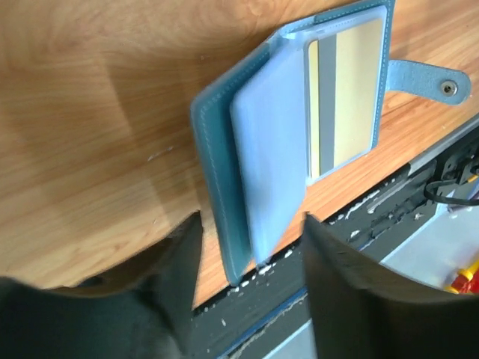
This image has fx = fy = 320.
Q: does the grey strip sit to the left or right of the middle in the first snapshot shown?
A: Right
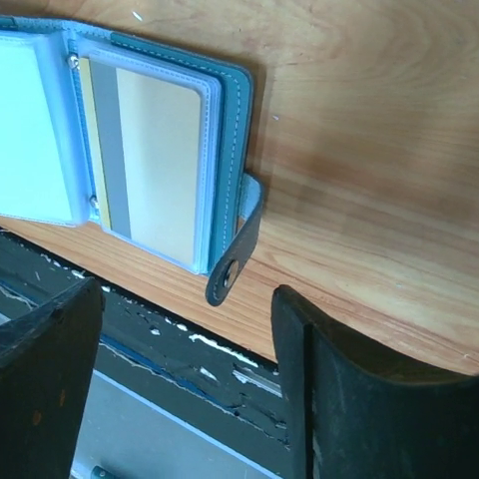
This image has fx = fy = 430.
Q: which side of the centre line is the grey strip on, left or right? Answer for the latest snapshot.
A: Left
